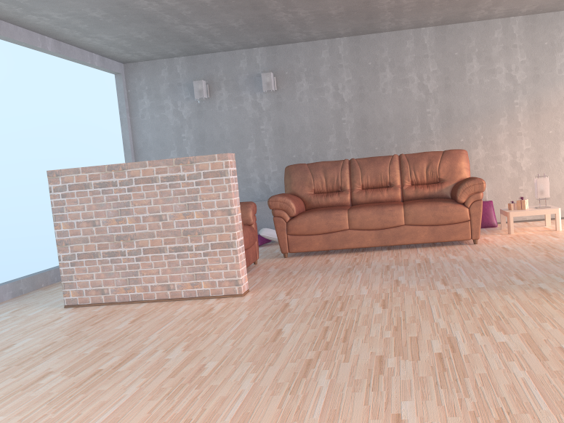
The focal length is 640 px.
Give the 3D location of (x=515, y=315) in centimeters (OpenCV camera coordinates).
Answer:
(127, 56, 343)

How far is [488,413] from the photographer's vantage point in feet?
7.10

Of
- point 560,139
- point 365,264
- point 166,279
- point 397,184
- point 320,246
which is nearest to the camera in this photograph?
point 166,279

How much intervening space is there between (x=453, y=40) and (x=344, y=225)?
2980 mm

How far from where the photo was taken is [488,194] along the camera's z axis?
26.0 ft

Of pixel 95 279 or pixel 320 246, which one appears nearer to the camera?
pixel 95 279

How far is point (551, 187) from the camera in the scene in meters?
7.77

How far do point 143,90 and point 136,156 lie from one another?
0.87 meters

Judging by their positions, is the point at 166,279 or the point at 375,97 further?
the point at 375,97

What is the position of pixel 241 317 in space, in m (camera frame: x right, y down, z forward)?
(-0.25, 0.67, 4.05)

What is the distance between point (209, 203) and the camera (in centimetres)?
475

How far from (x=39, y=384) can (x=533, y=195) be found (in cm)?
645

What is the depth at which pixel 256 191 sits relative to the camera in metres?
8.42

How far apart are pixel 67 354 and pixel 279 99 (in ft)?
17.5

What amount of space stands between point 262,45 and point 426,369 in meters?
6.17

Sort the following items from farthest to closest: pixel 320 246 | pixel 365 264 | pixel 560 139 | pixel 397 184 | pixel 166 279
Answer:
1. pixel 560 139
2. pixel 397 184
3. pixel 320 246
4. pixel 365 264
5. pixel 166 279

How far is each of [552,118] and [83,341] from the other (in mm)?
6189

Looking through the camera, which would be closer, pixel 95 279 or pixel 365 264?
pixel 95 279

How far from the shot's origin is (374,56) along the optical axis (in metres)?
8.03

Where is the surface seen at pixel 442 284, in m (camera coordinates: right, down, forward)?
(1.13, 0.51, 4.47)

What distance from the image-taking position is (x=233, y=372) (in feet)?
9.61

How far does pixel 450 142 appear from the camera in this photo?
26.1 ft

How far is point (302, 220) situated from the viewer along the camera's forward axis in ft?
21.5
